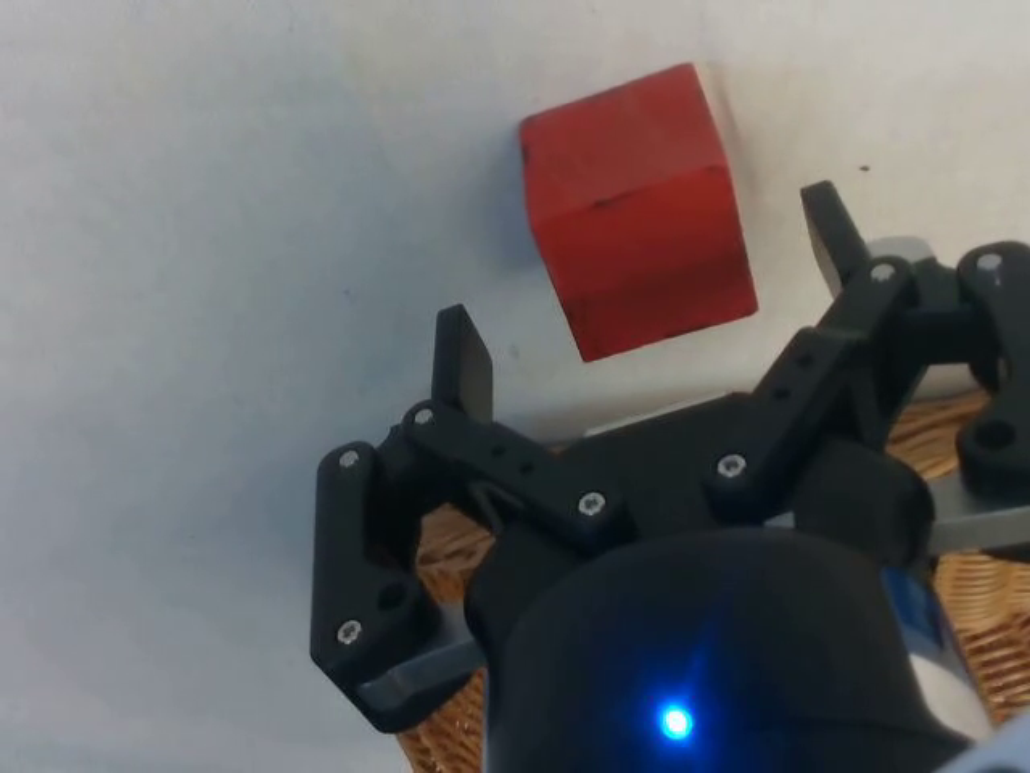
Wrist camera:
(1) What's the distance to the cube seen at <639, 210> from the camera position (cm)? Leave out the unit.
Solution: 23.1
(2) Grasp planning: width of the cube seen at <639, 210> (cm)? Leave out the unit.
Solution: 4.7
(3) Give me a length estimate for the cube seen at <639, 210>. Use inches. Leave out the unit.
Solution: 2.7
